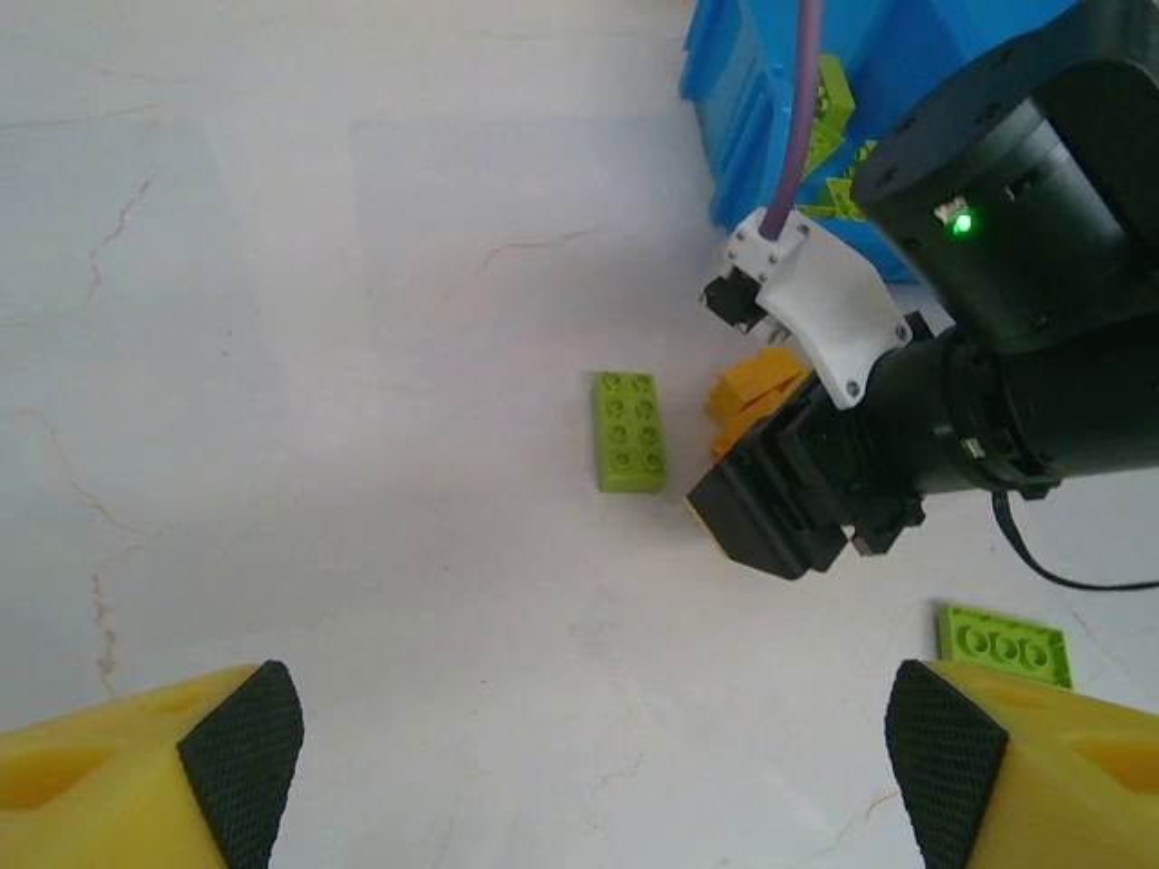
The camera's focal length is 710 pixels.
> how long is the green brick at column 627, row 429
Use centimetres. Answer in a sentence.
The estimate for the length of the green brick at column 627, row 429 is 6.5 cm.
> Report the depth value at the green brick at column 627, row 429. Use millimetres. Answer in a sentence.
The depth of the green brick at column 627, row 429 is 367 mm.
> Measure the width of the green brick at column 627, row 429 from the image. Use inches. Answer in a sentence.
The green brick at column 627, row 429 is approximately 1.4 in in width.
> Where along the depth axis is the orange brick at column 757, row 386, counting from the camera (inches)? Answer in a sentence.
From the lens, the orange brick at column 757, row 386 is about 15.1 in away.
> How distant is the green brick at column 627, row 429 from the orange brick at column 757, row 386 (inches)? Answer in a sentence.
Going straight from the orange brick at column 757, row 386 to the green brick at column 627, row 429 covers 3.0 in.
